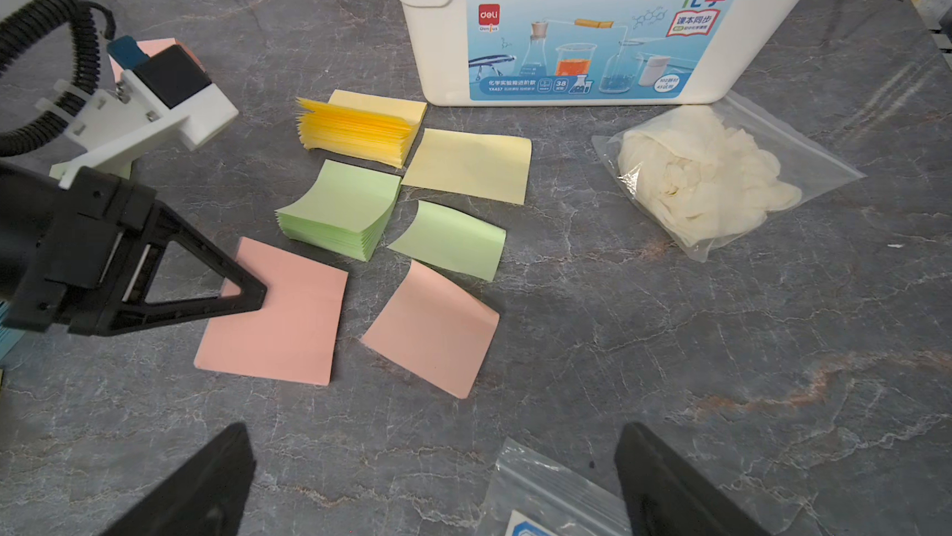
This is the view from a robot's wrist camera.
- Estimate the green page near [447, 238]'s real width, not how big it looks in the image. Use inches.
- 1.8 in
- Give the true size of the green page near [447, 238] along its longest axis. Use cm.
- 7.6 cm
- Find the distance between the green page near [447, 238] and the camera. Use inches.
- 11.7 in
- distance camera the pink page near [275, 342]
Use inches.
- 10.2 in
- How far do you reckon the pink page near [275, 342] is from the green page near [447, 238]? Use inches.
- 5.7 in
